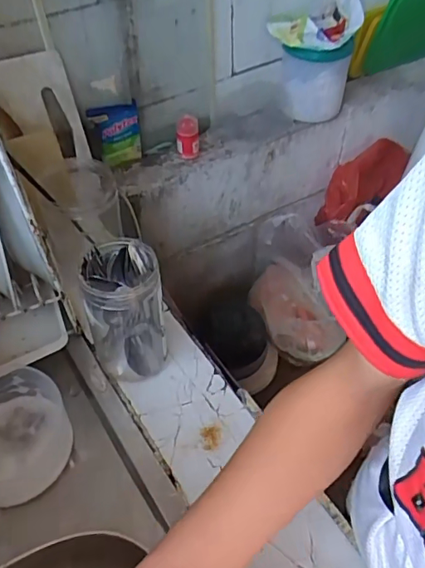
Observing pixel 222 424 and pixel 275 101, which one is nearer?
pixel 222 424

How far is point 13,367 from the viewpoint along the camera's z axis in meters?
0.604

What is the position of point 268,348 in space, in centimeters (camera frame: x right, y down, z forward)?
(11.4, 13.2, 101.6)

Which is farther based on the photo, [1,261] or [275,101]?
[275,101]

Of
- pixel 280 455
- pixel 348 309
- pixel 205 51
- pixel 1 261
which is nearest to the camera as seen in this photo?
pixel 348 309

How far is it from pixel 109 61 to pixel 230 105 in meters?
0.280

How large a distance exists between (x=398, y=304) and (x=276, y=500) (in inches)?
7.26

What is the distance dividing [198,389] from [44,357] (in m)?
0.197

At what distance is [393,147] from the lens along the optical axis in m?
1.279

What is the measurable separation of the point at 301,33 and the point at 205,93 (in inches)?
8.60

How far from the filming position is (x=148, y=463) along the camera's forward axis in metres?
0.573

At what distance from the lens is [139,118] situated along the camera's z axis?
0.974 meters

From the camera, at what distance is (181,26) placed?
0.940 m

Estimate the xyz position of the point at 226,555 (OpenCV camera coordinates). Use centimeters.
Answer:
(1.0, 20.7, 37.7)

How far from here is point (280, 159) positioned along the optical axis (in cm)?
112.4

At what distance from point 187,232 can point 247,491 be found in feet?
2.477

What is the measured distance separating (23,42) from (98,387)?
1.915 feet

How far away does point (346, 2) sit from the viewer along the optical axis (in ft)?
3.377

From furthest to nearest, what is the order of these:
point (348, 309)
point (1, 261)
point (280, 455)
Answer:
point (1, 261) > point (280, 455) > point (348, 309)

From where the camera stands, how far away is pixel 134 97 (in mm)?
944

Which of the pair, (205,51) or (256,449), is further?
(205,51)

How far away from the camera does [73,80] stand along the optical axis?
0.957 metres

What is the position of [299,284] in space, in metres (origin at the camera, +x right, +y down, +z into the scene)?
(0.182, 0.002, 1.054)
